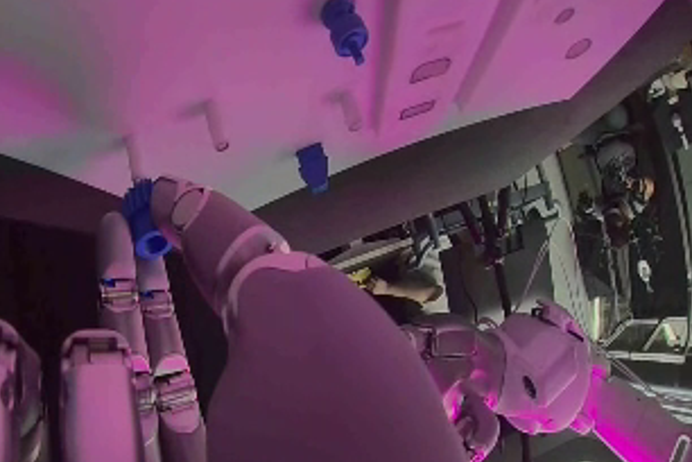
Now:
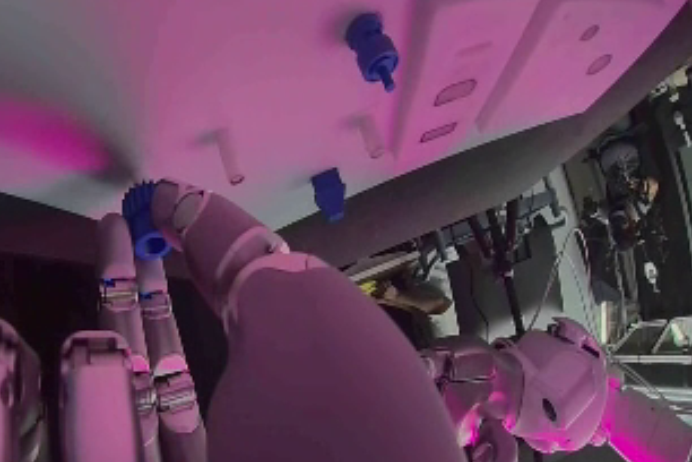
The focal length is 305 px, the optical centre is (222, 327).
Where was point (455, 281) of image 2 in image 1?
[447, 269]
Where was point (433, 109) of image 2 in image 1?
[409, 86]
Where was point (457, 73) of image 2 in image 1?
[430, 51]
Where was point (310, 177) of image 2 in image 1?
[295, 151]
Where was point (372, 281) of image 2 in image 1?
[364, 268]
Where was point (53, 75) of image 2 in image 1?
[58, 49]
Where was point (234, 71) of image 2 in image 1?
[218, 48]
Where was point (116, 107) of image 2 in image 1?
[113, 79]
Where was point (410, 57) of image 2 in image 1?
[382, 35]
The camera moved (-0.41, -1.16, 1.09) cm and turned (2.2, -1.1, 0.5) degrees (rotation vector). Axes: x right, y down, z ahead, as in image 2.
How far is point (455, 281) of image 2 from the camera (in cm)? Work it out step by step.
Match in image 1: (447, 269)
Lens distortion: too large to triangulate
Estimated depth ≈ 110.1 cm
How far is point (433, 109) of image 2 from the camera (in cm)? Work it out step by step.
Match in image 1: (409, 86)
Lens distortion: too large to triangulate
Estimated depth ≈ 11.8 cm
